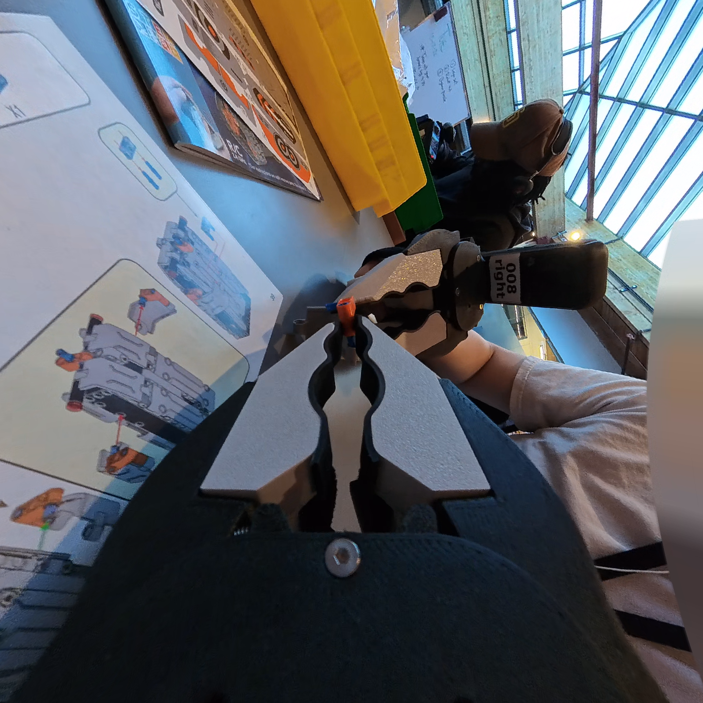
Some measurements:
What's the range from the camera to pixel (630, 453)?
311 mm.
How much depth separates pixel (143, 193) from pixel (298, 142)?
170 mm.
Work out which of pixel (241, 379) and pixel (380, 156) is closer to the camera.
Pixel (241, 379).
Checking: how far is pixel (267, 551) from my camera right now?
51 mm.
At what distance from the camera does pixel (406, 441) appear?
75 mm.
Please estimate how far pixel (630, 453) lies from pixel (143, 193).
454 mm.
